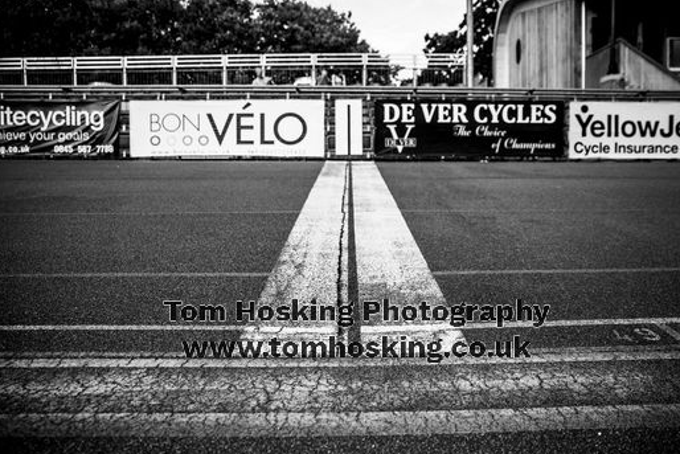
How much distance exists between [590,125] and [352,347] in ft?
50.1

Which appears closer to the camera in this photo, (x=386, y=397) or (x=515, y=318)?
(x=386, y=397)

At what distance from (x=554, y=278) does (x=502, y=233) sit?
176 cm

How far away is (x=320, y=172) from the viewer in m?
12.3

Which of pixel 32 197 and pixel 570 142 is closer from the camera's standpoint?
pixel 32 197

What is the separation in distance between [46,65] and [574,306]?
110 feet

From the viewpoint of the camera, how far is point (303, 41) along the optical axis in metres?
58.3

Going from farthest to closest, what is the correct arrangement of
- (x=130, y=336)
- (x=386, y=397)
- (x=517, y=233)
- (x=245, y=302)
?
1. (x=517, y=233)
2. (x=245, y=302)
3. (x=130, y=336)
4. (x=386, y=397)

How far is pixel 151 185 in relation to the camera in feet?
33.7

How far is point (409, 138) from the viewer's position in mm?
16077

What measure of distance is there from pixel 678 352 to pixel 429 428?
1.66 meters

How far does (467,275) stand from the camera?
4521mm

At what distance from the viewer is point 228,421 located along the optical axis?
2.32 m

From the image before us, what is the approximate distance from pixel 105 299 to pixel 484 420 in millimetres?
2875

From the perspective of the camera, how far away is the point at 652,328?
3304mm

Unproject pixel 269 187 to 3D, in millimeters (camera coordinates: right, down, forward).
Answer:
(-1300, -731, 10003)

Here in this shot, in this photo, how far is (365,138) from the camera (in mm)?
16696

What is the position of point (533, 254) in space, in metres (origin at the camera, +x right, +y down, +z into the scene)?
(1.89, 0.27, 5.21)

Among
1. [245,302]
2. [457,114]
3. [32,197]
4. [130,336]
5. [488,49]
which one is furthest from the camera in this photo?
[488,49]

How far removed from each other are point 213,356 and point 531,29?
29.3m

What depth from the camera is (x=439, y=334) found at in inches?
129

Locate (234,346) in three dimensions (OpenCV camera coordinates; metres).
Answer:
(-0.60, 0.69, 3.13)
